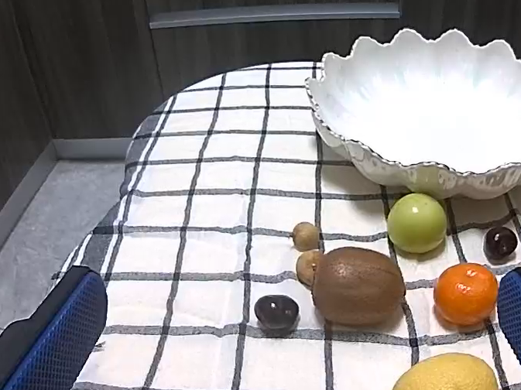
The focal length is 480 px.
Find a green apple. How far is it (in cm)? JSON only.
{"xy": [416, 221], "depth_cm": 35.5}
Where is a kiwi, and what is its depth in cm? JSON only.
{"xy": [357, 286], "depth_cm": 29.3}
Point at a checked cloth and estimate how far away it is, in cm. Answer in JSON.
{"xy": [214, 196], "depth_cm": 44.2}
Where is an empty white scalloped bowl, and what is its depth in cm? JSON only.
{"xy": [443, 116], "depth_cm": 53.7}
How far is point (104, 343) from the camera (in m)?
0.30
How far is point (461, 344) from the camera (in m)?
0.29
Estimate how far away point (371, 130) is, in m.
0.52
